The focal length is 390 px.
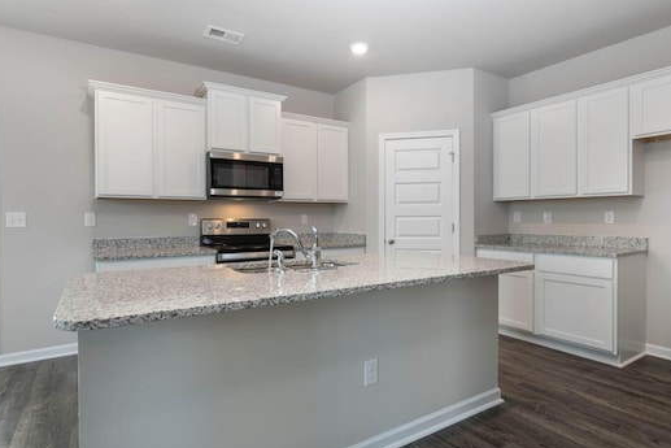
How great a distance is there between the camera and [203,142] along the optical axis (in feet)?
11.6

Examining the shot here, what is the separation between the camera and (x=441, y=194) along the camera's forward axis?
420 cm

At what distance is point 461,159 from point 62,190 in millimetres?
3768

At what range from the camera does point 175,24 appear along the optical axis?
296 centimetres

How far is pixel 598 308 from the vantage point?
3.22m

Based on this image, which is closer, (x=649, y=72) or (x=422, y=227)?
(x=649, y=72)

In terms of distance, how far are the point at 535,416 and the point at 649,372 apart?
139 centimetres

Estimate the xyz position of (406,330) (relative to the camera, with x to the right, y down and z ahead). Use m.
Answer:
(0.37, 0.56, 2.09)

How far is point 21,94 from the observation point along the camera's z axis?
3.04 meters

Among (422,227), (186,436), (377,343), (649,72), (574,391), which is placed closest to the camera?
(186,436)

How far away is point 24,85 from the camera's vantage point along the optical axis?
120 inches

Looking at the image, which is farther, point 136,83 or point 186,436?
point 136,83

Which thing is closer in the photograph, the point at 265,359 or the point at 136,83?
the point at 265,359

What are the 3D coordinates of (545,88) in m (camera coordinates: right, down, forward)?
(2.15, -1.39, 4.10)

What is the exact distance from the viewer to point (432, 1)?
278 cm

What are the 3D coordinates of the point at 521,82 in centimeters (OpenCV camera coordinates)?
(201, -154, 434)

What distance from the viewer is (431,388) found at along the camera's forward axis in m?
2.19

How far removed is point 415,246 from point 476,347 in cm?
191

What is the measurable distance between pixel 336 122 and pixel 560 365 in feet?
10.3

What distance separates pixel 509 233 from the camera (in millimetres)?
4435

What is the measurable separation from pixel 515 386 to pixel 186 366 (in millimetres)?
2296

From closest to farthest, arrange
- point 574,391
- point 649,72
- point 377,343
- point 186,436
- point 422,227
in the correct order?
point 186,436 < point 377,343 < point 574,391 < point 649,72 < point 422,227

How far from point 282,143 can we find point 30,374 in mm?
2903
